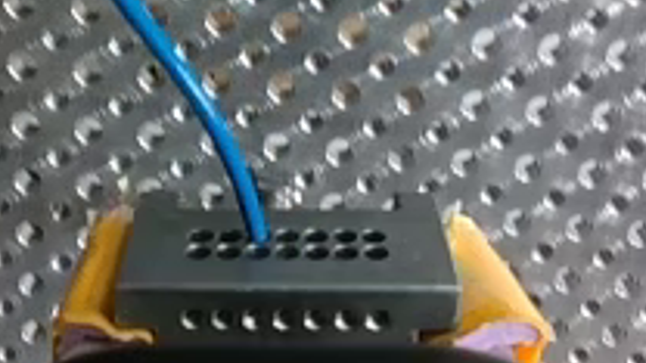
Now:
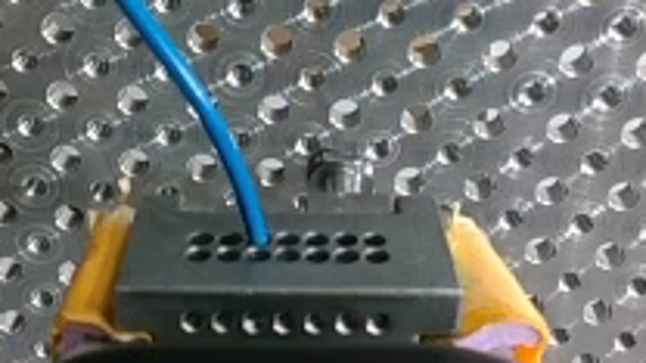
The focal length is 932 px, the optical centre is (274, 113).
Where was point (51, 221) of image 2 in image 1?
[13, 238]
